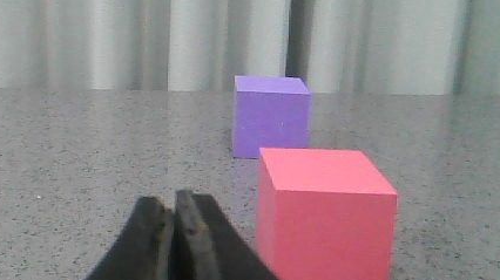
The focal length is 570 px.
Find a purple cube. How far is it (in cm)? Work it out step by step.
Pixel: (271, 115)
Edges: (233, 116), (309, 120)
Size in pixels = √((309 - 233)² + (120 - 116)²) = 76 px
True size ≈ 6.2 cm
Depth = focal length · true size / size in pixels = 570 · 6.2 / 76 = 46.5 cm
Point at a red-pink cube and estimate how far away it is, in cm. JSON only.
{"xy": [324, 220], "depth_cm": 28.9}
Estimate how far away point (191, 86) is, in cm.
72.5
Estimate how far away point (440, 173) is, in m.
0.469
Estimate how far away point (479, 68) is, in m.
0.759
